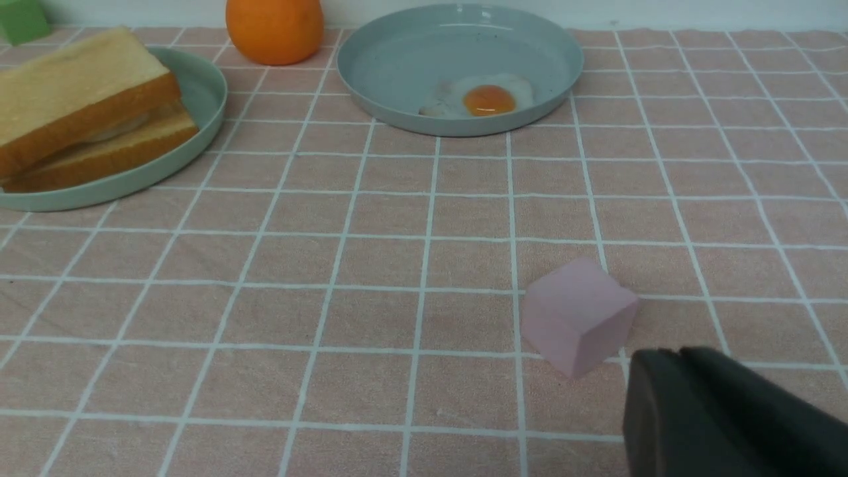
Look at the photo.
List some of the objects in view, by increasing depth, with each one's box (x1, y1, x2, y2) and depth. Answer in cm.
- pink cube: [521, 258, 639, 378]; 25.0 cm
- sandwich: [0, 26, 198, 192]; 36.1 cm
- fried egg: [419, 73, 534, 119]; 43.3 cm
- grey-green plate: [0, 47, 228, 212]; 44.9 cm
- grey-green plate: [337, 3, 584, 136]; 48.9 cm

